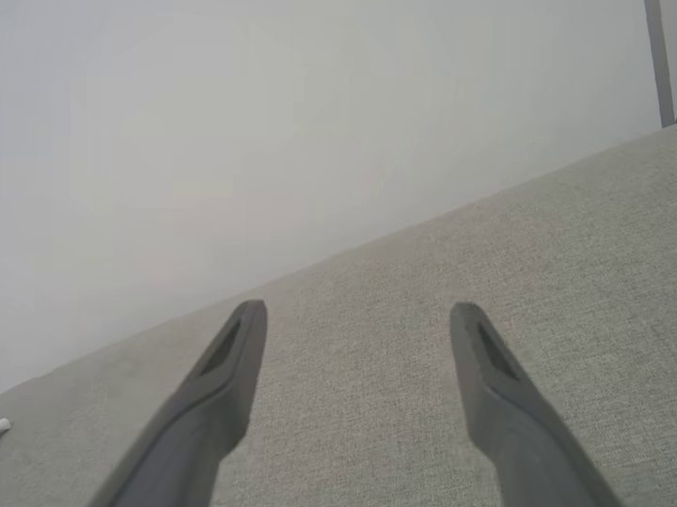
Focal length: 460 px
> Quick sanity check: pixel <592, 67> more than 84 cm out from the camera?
No.
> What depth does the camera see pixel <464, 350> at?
Roughly 9.3 cm.
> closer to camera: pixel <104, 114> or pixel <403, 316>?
Pixel <403, 316>.
